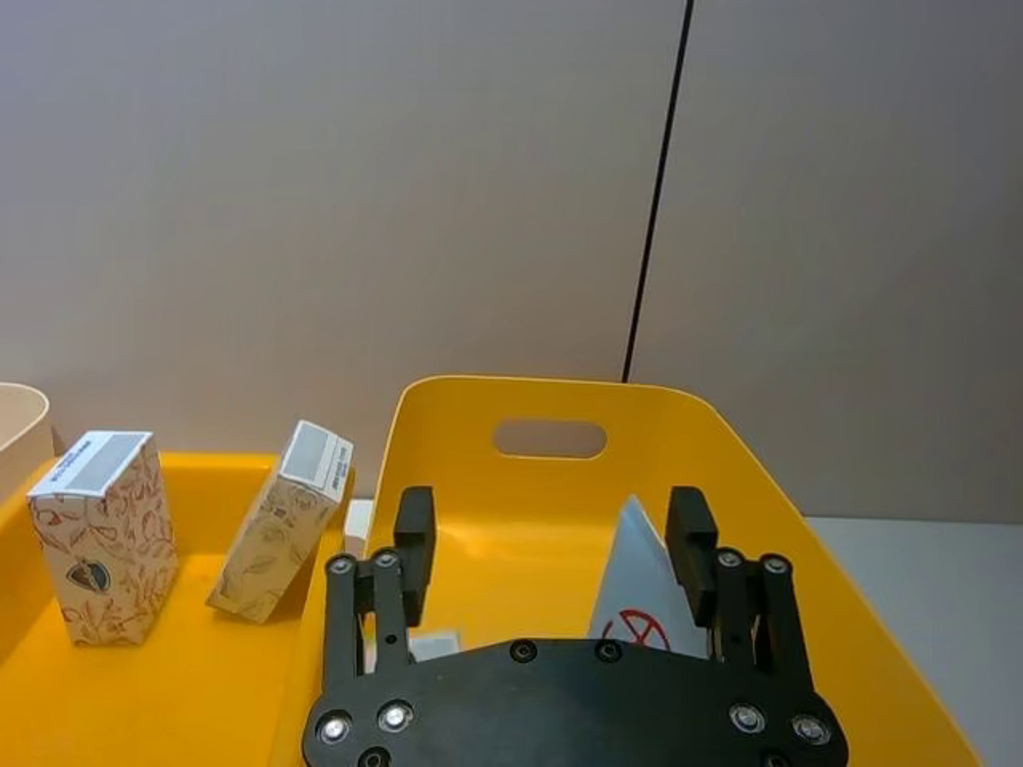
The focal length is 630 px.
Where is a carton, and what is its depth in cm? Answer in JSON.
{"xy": [101, 518], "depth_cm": 29.7}
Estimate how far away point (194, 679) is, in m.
0.324
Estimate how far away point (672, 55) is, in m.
0.362
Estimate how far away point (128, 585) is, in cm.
31.8
